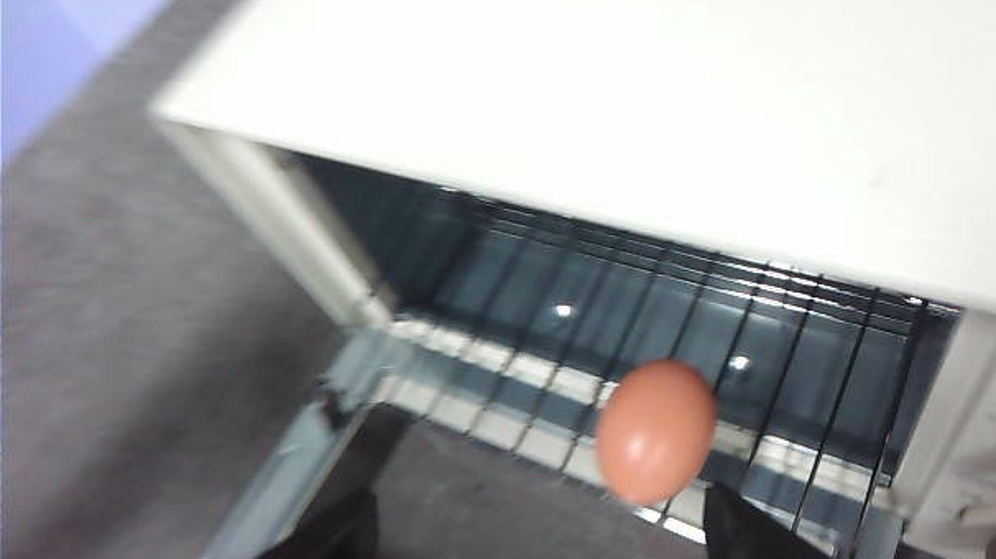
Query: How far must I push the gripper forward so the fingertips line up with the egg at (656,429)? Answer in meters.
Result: about 0.145 m
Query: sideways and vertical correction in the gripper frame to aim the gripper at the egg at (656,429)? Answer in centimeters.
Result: right 4.4 cm / down 6.5 cm
